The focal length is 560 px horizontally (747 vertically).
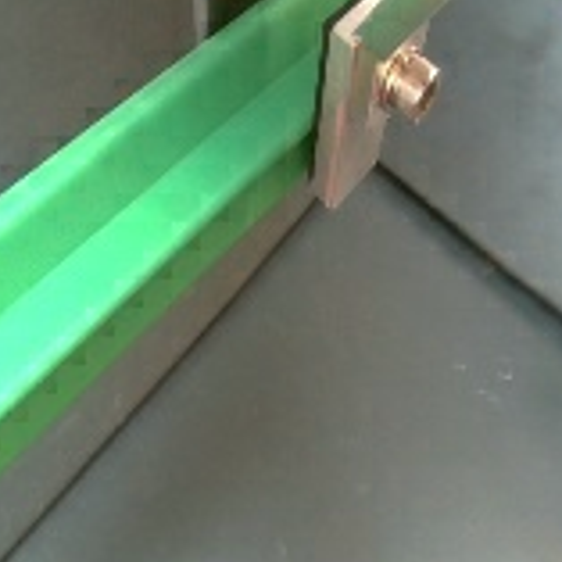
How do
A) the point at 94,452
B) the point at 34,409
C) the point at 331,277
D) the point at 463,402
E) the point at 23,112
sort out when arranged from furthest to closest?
the point at 331,277, the point at 463,402, the point at 94,452, the point at 23,112, the point at 34,409

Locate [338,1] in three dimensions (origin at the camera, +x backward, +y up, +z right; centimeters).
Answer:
(-15.0, 5.7, 1.6)

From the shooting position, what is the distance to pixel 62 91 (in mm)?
253

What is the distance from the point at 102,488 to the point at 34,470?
3.4 cm

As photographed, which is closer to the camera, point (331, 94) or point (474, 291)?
point (331, 94)

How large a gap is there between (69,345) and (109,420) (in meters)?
0.182

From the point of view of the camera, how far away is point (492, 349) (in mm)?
318

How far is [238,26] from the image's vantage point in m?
0.134

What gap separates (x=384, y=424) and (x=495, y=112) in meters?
0.150

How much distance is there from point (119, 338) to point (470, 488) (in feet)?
0.722

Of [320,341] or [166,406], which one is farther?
[320,341]

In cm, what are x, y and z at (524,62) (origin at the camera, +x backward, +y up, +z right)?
(-32.0, 9.3, 13.8)

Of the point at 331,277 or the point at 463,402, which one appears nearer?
the point at 463,402

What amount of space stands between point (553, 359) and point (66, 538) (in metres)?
0.262

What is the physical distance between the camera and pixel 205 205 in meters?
0.123

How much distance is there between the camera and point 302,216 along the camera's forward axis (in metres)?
0.348

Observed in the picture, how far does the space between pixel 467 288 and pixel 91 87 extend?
225 millimetres

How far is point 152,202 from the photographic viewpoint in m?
0.122

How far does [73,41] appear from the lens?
0.253m

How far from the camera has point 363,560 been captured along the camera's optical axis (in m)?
0.270

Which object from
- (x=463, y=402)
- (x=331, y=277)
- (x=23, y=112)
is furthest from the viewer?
(x=331, y=277)

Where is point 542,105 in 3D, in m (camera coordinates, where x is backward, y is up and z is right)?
(-0.317, 0.074, 0.146)

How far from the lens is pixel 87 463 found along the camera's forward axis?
11.03 inches
